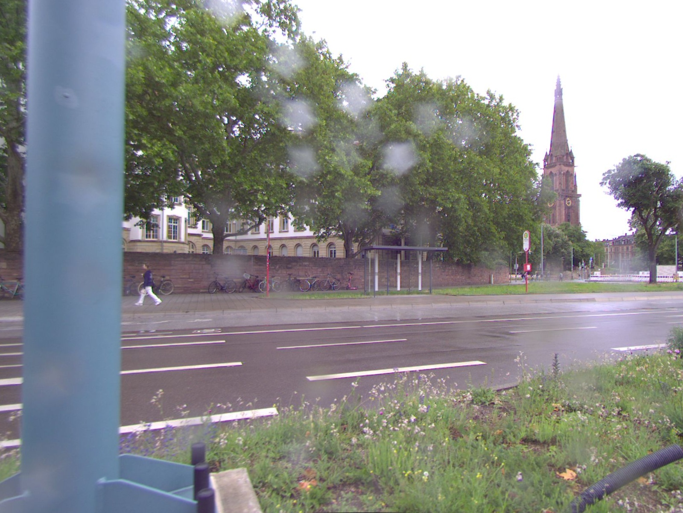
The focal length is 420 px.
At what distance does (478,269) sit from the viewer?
157ft

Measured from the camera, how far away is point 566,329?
10.2 m

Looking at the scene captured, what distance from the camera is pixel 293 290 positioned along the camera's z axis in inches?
939

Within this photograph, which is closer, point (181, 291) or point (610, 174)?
point (181, 291)

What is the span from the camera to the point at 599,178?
36.2 meters

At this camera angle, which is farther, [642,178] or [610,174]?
[610,174]

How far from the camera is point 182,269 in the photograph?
23.9 meters

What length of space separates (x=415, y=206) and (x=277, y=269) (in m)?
12.6

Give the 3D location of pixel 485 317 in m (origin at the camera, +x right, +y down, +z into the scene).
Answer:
(4.92, 2.00, 14.14)

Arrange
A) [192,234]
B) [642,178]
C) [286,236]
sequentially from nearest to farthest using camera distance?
[642,178], [192,234], [286,236]

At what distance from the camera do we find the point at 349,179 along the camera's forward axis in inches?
876

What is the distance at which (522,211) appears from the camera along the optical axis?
43802 mm

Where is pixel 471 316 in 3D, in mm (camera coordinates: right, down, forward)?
(4467, 1982, 14263)

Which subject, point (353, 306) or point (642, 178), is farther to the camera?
point (642, 178)

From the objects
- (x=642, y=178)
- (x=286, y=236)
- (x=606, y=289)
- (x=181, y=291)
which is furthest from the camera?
(x=286, y=236)

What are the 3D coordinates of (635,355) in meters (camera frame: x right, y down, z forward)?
(4.42, 1.42, 6.08)

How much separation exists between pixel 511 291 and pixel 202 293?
1657 centimetres

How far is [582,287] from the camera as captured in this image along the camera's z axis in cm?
2575

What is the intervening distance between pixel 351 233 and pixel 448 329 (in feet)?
78.4

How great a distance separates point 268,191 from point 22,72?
19.8 metres

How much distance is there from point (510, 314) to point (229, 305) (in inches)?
411

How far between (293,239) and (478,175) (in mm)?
35099

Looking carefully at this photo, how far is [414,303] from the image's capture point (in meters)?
18.7
